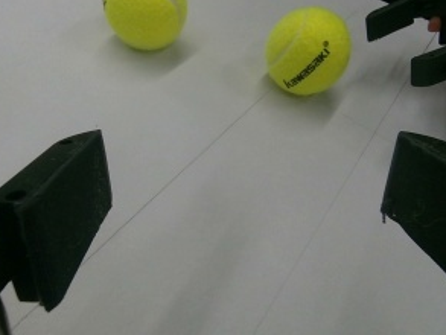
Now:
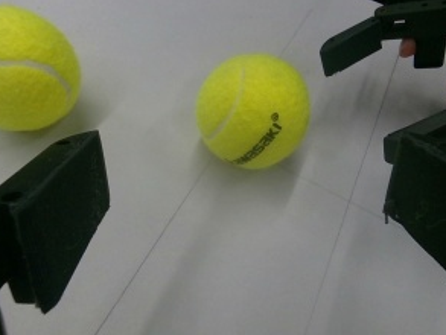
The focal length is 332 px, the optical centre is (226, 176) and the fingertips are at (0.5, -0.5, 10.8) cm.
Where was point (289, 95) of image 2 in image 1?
[337, 31]
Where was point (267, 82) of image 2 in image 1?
[322, 21]
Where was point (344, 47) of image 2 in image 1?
[385, 19]
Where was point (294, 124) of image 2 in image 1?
[339, 52]
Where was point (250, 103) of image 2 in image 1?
[309, 32]
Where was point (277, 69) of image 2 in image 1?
[330, 13]
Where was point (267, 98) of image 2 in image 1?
[321, 30]
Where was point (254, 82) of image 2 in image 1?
[313, 20]
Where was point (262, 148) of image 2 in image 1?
[314, 68]
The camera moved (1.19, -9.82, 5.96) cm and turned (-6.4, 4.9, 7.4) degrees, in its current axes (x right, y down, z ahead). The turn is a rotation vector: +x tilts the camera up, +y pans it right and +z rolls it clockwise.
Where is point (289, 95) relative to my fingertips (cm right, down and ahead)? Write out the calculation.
In image 1: (337, 31)
Lens distortion: small
Without the rotation = (337, 31) rotated by (6.4, -4.9, -7.4) degrees = (289, -24)
Parallax in y = -24 - 95 = -119 px
Pixels from centre = -24 - 176 = -200 px
Depth = (focal length × move down - pixels from centre × move ahead) / parallax = (332 × (-9.82) - (-200) × 5.96) / (-119) = (-3260.24 - (-1192)) / (-119) = -2068.24 / (-119) = 17.4 cm
Right of the camera = (x - centre x) × depth / focal length = (289 - 226) × 17.4 / 332 = 3.3 cm
Down from the camera = (y - centre y) × depth / focal length = (95 - 176) × 17.4 / 332 = -4.2 cm
Offset = (right, down, depth) - fingertips = (3.3, -4.2, 17.4) - (0.5, -0.5, 10.8) = (2.8, -3.7, 6.6) cm
Would closing now pinch that exact spot? no
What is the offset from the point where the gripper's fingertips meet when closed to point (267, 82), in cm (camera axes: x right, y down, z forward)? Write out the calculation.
In image 1: (322, 21)
Lens distortion: small
Without the rotation = (322, 21) rotated by (6.4, -4.9, -7.4) degrees = (273, -33)
Parallax in y = -33 - 82 = -115 px
Pixels from centre = -33 - 176 = -209 px
Depth = (focal length × move down - pixels from centre × move ahead) / parallax = (332 × (-9.82) - (-209) × 5.96) / (-115) = (-3260.24 - (-1245.64)) / (-115) = -2014.6 / (-115) = 17.5 cm
Right of the camera = (x - centre x) × depth / focal length = (267 - 226) × 17.5 / 332 = 2.2 cm
Down from the camera = (y - centre y) × depth / focal length = (82 - 176) × 17.5 / 332 = -5.0 cm
Offset = (right, down, depth) - fingertips = (2.2, -5.0, 17.5) - (0.5, -0.5, 10.8) = (1.7, -4.5, 6.7) cm
Would closing now pinch that exact spot? no
